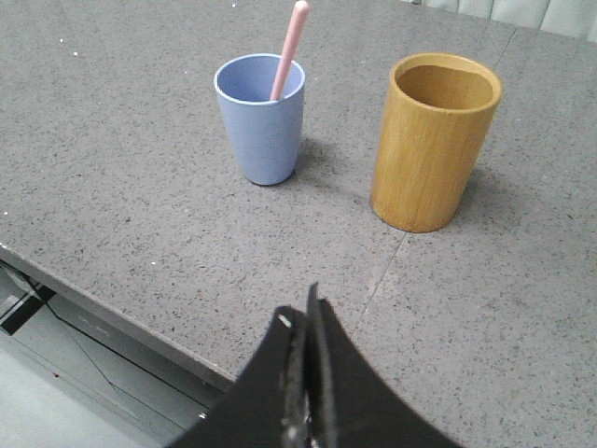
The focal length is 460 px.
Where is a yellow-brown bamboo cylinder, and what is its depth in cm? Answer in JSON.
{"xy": [444, 95], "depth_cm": 38.3}
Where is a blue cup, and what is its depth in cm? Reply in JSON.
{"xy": [264, 128], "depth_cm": 38.6}
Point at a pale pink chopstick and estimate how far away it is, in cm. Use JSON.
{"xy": [295, 36], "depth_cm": 29.7}
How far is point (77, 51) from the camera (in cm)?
63.7
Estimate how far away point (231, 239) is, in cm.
41.0
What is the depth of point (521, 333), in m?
0.345
